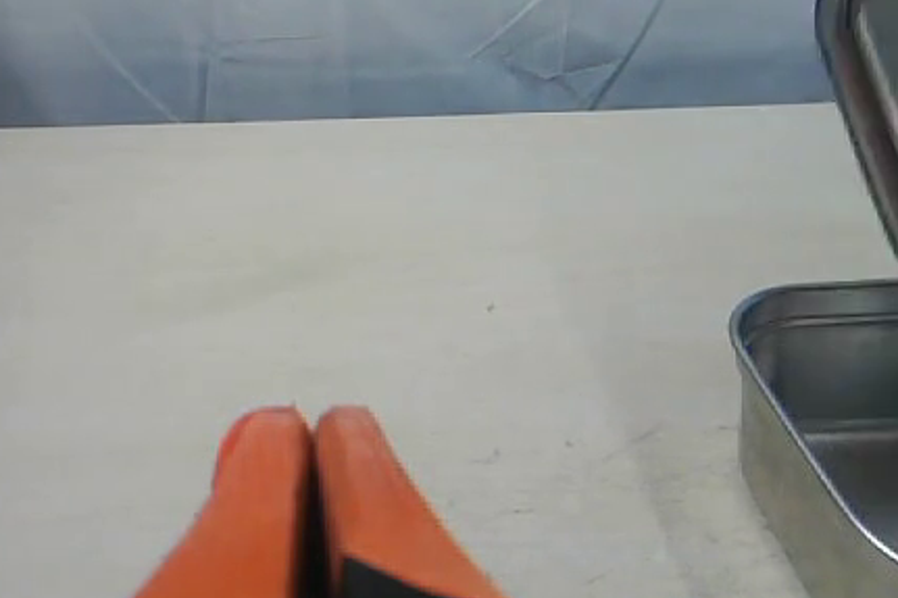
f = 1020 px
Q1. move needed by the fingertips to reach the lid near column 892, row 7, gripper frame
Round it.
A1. 11 centimetres to the right, then 4 centimetres up, then 9 centimetres forward

